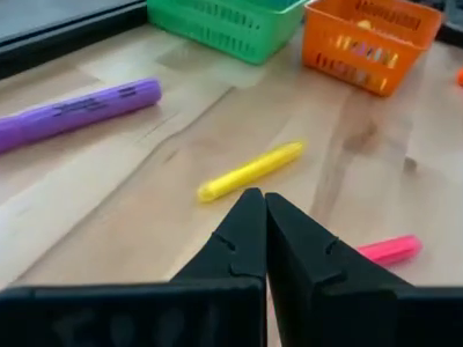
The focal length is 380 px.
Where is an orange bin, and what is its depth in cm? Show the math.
Pixel: (352, 45)
Opposite edges: (305, 18), (419, 56)
Apparent size = sqrt((419 - 305)**2 + (56 - 18)**2) = 120 px
Actual size ~ 10.0 cm
Depth = focal length * actual size / apparent size = 380 * 10.0 / 120 = 31.7 cm
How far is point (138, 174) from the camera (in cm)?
21.5
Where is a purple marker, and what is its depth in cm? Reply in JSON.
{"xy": [0, 134], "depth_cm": 20.1}
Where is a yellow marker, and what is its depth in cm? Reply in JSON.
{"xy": [285, 154], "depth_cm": 23.9}
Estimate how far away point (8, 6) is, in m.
2.249
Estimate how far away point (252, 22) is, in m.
0.319
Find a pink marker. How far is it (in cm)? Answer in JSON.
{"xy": [394, 250], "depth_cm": 19.5}
